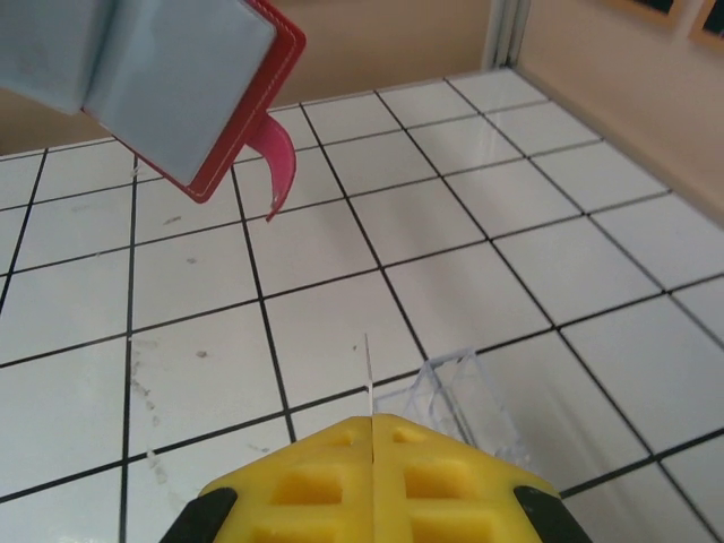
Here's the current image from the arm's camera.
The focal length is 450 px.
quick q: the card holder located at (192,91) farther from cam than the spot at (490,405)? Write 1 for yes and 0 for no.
0

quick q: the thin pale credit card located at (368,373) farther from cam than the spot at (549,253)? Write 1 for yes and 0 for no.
0

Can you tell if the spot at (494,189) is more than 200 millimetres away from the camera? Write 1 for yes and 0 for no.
1

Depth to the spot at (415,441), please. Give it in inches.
3.0 inches

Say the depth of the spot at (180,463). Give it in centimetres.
26.6 centimetres

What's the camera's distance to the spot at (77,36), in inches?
7.6 inches

